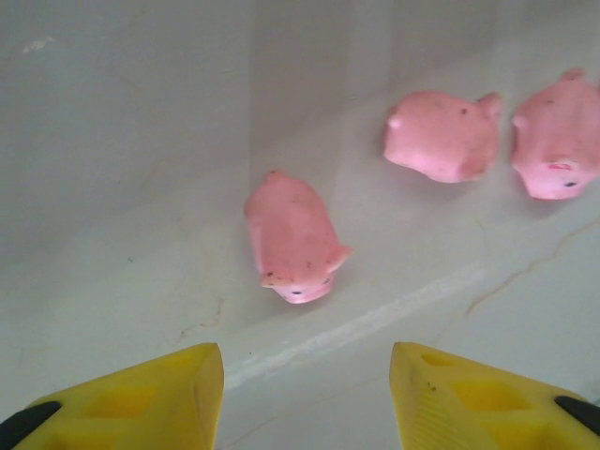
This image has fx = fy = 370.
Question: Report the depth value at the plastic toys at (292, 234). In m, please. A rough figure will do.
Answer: 0.12

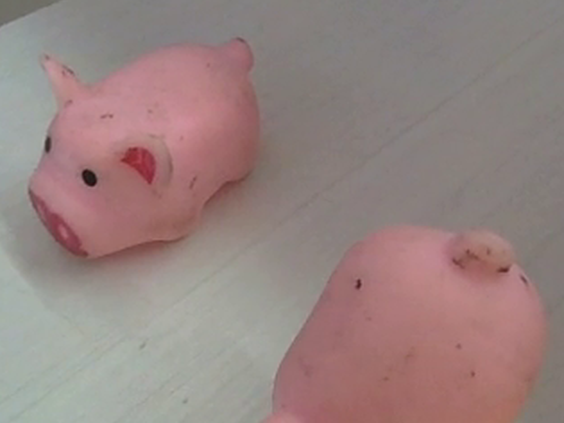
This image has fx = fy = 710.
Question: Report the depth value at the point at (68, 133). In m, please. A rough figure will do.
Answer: 0.13

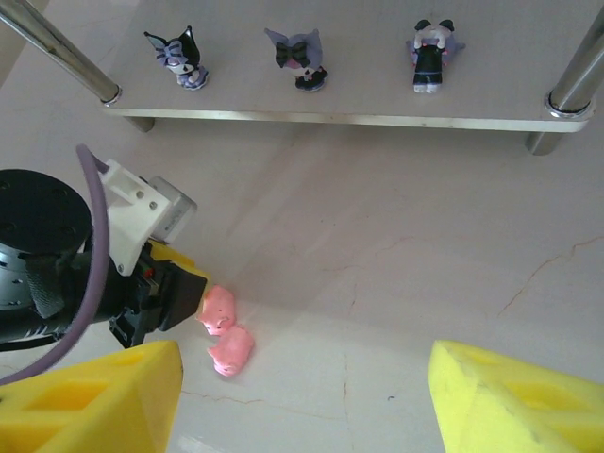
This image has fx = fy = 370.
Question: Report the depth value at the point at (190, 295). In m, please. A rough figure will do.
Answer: 0.33

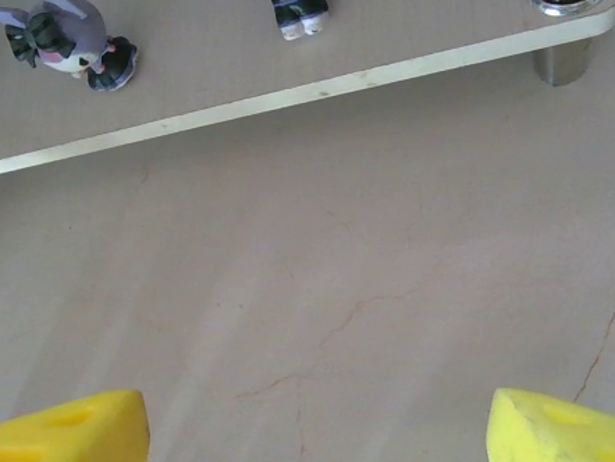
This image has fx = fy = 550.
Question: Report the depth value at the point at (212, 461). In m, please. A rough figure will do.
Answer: 0.29

